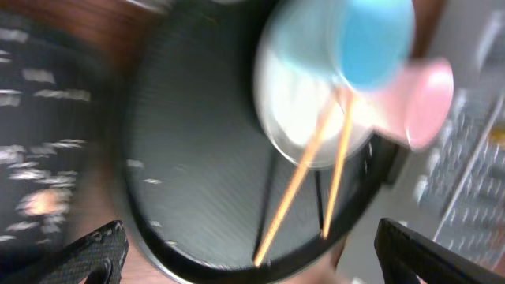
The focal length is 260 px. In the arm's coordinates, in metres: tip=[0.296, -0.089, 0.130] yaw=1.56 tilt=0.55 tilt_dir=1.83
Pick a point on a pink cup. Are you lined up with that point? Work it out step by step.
Pink cup: pixel (404, 109)
Where the gripper would land: (165, 137)
Error right in the picture ~ 0.186 m
Error up in the picture ~ 0.022 m
Picture right, in the arm's axes = (cos(yaw), sin(yaw)) = (cos(1.56), sin(1.56)) = (0.011, 1.000)
Picture up, in the arm's axes = (-sin(yaw), cos(yaw)) = (-1.000, 0.011)
Move = error right * picture right + error up * picture up = 0.186 * (0.011, 1.000) + 0.022 * (-1.000, 0.011) = (-0.020, 0.186) m
Goal = tip + move = (0.296, -0.089) + (-0.020, 0.186) = (0.276, 0.097) m
Length of the move = sqrt((-0.020)**2 + 0.186**2) = 0.187 m
Lined up (within 0.02 m)? 0.187 >= 0.02, so no
